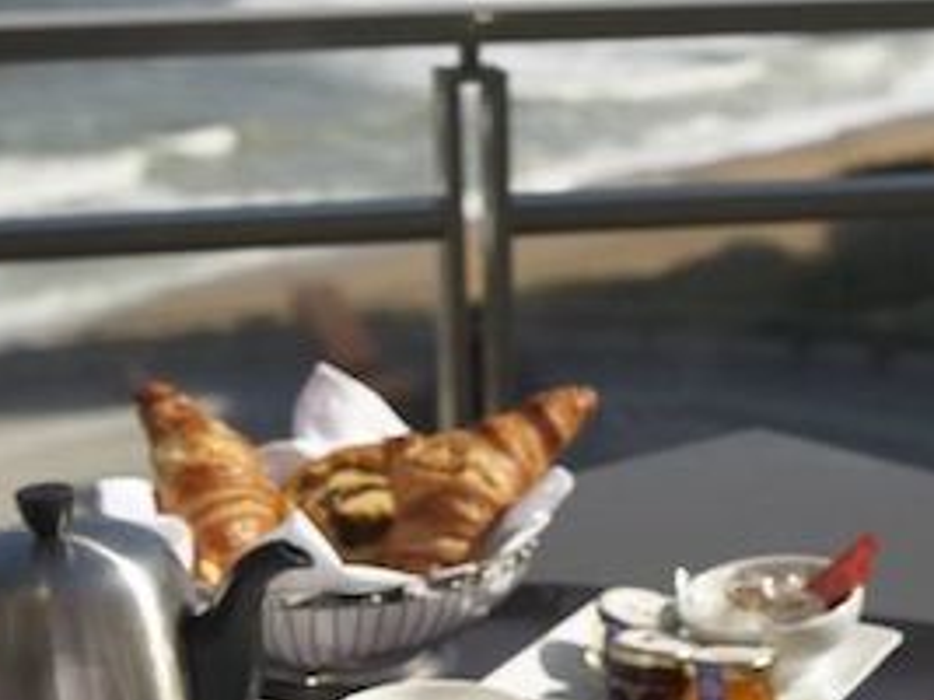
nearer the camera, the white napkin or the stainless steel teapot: The stainless steel teapot
